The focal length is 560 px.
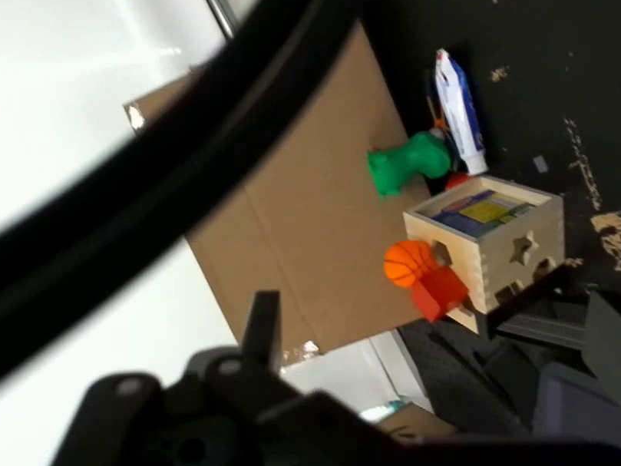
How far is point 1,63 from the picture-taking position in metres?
1.057

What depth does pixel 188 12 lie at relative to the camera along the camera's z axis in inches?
49.53

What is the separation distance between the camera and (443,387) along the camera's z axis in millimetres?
953

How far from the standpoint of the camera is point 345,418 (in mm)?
92

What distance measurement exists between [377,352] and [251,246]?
1.459ft

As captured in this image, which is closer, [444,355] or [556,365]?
[556,365]

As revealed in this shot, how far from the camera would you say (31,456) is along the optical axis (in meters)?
0.992

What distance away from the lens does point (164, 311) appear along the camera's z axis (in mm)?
1067

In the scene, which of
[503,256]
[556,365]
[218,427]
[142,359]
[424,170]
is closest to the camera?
[218,427]

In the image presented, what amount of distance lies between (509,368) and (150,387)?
27.57 inches

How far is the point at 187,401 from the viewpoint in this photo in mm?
113

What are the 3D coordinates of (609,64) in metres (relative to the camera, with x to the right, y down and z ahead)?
(0.297, -0.167, 0.557)

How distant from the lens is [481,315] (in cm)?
68.1

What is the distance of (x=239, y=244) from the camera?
84.4 centimetres

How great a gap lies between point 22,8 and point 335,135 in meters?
0.693

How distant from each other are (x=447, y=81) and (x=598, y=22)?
8.80 inches

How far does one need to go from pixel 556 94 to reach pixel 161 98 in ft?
1.694

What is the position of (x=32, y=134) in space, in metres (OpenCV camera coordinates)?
(-0.509, -0.180, 1.055)

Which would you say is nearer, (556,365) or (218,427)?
(218,427)

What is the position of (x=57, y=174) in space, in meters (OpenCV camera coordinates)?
(-0.467, -0.107, 1.059)

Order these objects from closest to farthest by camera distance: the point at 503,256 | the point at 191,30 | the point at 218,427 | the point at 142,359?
the point at 218,427, the point at 503,256, the point at 142,359, the point at 191,30

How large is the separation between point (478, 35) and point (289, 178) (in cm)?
32.2
